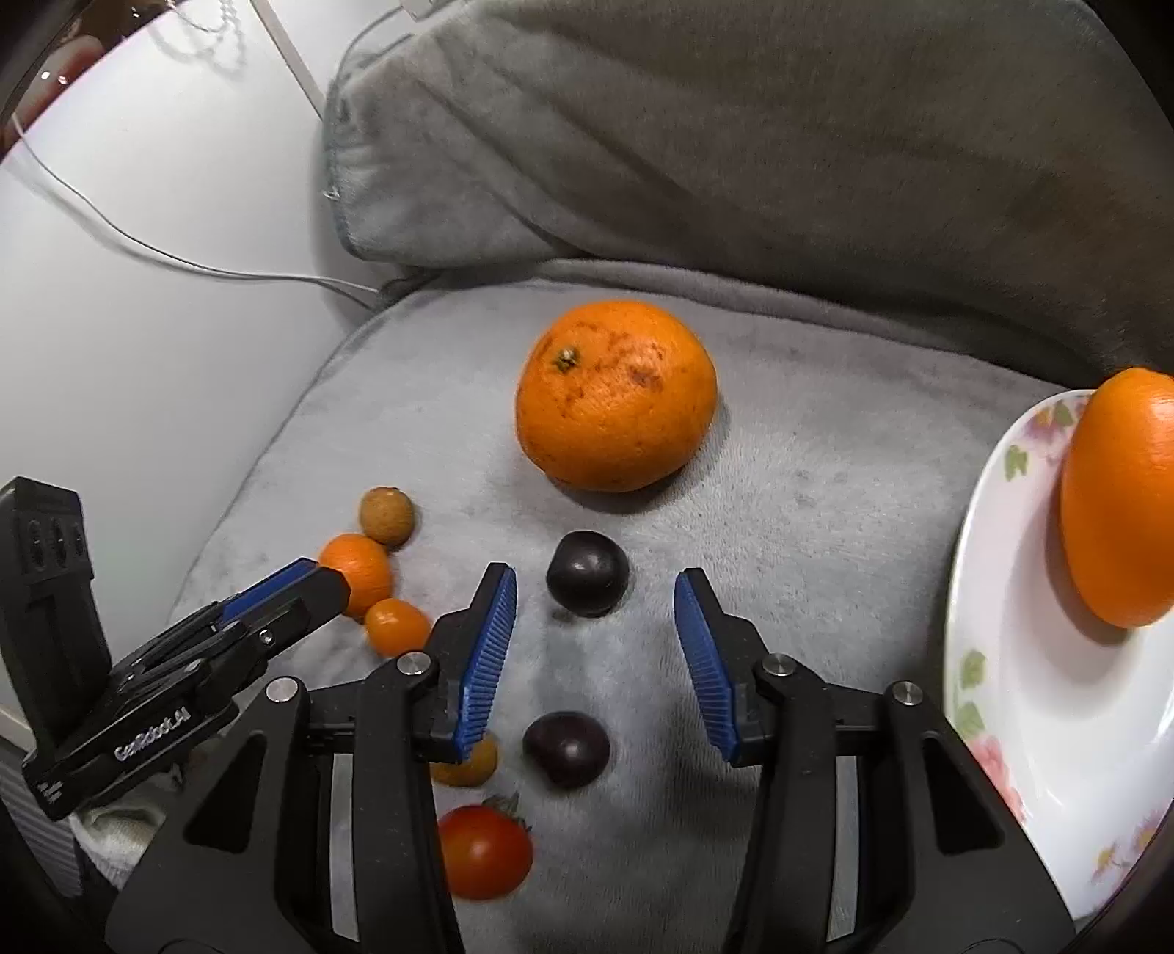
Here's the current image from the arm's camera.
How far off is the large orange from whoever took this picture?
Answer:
13.3 cm
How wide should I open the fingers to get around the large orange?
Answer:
6.9 cm
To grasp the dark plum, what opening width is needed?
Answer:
2.5 cm
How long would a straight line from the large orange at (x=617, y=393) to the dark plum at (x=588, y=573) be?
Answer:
5.5 cm
